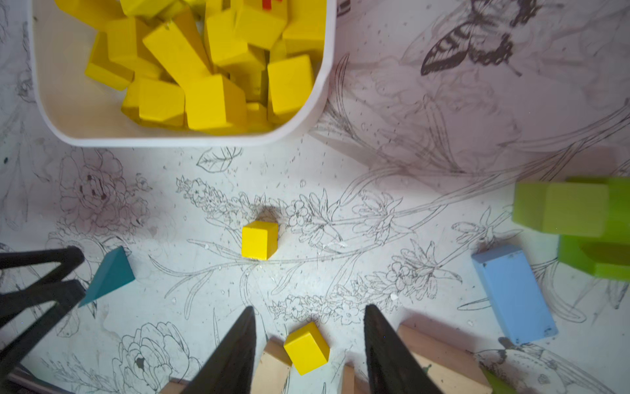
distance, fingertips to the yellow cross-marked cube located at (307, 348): 129 mm
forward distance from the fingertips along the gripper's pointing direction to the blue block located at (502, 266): 58 mm
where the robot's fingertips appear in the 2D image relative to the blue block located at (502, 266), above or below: Below
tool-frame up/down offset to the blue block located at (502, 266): Down by 26 mm
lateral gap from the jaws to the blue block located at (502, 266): Right by 136 mm
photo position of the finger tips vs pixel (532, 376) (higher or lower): Higher
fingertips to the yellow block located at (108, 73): 258 mm
